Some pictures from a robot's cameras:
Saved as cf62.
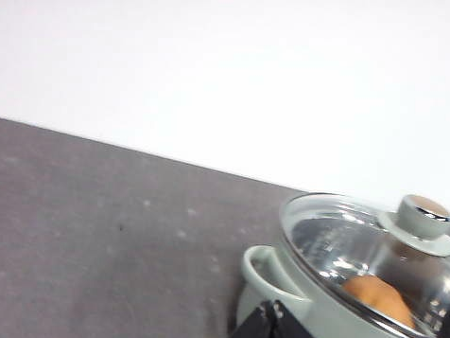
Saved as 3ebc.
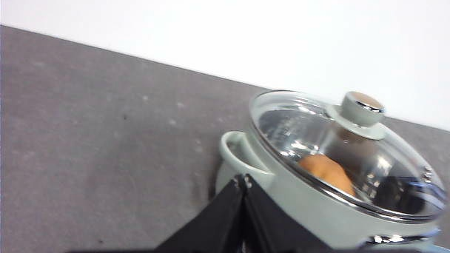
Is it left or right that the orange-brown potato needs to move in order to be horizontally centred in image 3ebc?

Left

